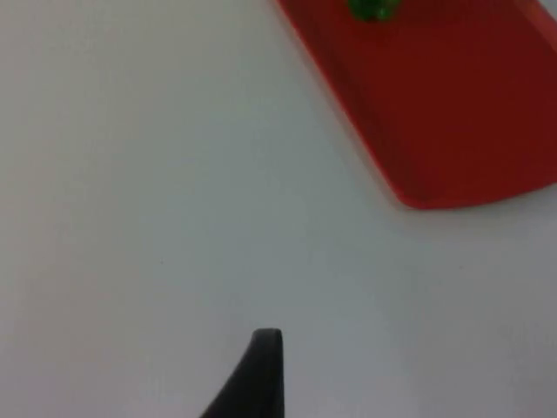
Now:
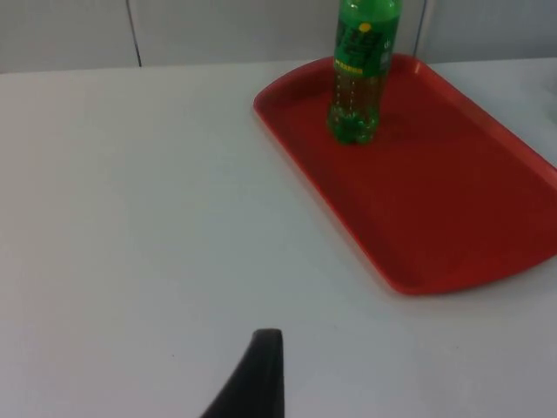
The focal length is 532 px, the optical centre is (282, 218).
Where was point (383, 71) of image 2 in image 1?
out of view
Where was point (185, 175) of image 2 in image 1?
[176, 52]
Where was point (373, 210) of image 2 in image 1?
[389, 106]
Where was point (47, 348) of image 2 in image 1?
[26, 250]
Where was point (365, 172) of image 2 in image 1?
[384, 59]
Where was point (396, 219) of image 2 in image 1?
[413, 119]
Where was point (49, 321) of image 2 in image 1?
[27, 219]
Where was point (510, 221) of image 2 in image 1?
[540, 127]
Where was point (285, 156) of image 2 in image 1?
[293, 33]
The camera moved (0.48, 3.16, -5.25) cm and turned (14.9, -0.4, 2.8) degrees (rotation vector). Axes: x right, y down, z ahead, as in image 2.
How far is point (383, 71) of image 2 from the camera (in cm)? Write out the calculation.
Same point in image 1: out of view, so can't triangulate
Depth by eye ≈ 56.9 cm
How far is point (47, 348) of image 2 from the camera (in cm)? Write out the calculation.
Same point in image 1: (26, 250)
Lens distortion: small
Without the rotation = (26, 250) rotated by (-14.9, 0.4, -2.8) degrees = (22, 407)
Shift in y = 407 - 348 = 59 px
Pixels from centre = 407 - 218 = 189 px
Depth = (focal length · move down - pixels from centre · move ahead) / shift = (532 · 3.16 - 189 · (-5.25)) / 59 = (1681.12 - (-992.25)) / 59 = 2673.37 / 59 = 45.3 cm
